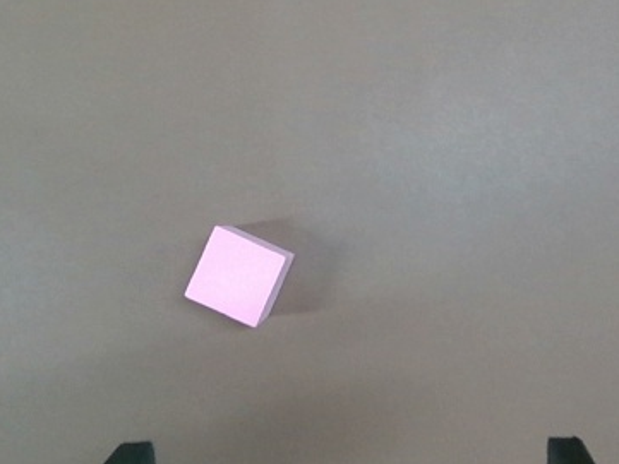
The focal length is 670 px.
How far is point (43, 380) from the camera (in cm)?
56.3
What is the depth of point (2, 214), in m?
0.567
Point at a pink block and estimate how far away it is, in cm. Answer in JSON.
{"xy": [240, 273], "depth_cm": 50.6}
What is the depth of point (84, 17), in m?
0.573
